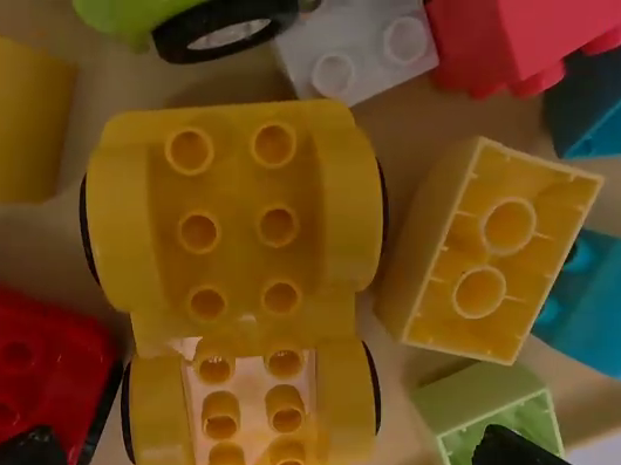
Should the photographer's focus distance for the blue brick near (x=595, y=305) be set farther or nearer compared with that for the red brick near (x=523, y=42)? Farther
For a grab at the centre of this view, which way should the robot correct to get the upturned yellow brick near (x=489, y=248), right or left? Right
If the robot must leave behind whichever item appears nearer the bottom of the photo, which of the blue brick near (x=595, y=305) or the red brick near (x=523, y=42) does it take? The red brick
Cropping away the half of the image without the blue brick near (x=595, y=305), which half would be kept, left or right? Right
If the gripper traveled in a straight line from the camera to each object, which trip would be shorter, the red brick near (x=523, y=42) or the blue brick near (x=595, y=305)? The red brick
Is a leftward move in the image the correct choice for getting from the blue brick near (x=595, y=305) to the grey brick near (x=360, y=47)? Yes
